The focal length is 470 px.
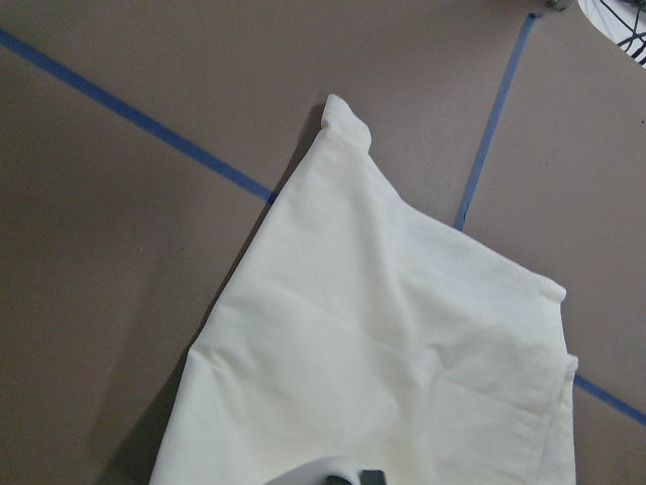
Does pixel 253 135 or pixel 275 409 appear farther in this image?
pixel 253 135

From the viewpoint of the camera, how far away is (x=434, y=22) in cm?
46.5

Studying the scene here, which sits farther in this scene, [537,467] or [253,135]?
[537,467]

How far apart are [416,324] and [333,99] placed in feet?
0.66

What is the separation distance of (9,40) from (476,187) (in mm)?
388

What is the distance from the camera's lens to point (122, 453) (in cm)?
28.9

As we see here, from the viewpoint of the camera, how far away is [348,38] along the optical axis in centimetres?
42.2

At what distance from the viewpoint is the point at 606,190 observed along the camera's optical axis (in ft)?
1.66

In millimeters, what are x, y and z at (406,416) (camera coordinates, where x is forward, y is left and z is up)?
(360, -64, -132)

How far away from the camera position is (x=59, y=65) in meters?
0.33

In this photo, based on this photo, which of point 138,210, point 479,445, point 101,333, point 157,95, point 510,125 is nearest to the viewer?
point 101,333

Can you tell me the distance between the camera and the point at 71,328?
0.963ft

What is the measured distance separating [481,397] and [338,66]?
1.008ft

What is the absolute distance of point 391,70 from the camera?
0.43 meters

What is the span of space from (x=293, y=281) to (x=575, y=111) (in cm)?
38.2

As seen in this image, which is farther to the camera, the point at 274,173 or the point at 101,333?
the point at 274,173

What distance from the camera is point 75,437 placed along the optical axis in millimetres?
282

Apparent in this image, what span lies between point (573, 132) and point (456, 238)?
213 millimetres

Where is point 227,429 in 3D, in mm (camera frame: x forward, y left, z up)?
(314, 64, -123)

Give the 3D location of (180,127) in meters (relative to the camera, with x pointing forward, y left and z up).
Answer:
(0.348, 0.106, 0.087)

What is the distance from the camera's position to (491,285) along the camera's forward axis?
41.5cm

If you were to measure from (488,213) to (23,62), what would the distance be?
38.9 centimetres

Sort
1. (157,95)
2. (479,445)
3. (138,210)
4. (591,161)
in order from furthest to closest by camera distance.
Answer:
(591,161), (479,445), (157,95), (138,210)
